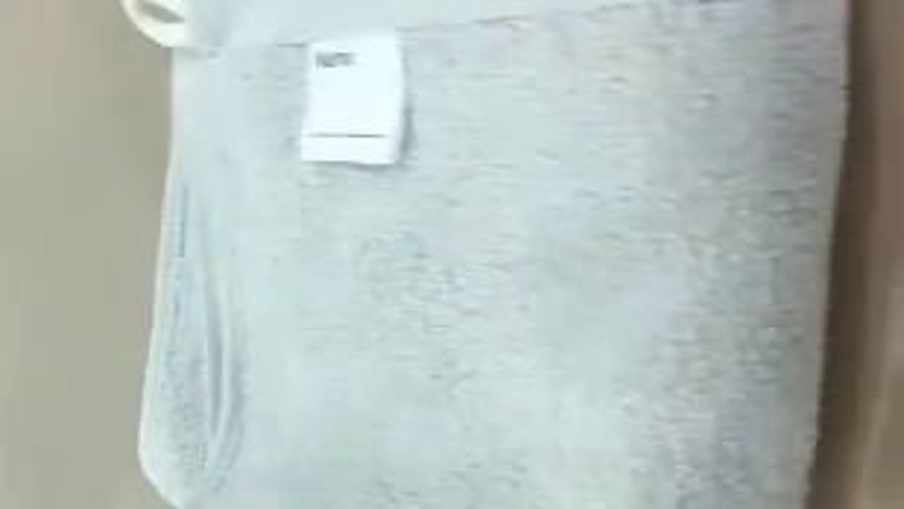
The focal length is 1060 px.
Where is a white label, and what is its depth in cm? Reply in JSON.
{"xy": [355, 103], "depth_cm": 21.0}
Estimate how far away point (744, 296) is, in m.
0.15
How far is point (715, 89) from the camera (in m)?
0.15
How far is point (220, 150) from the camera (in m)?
0.25
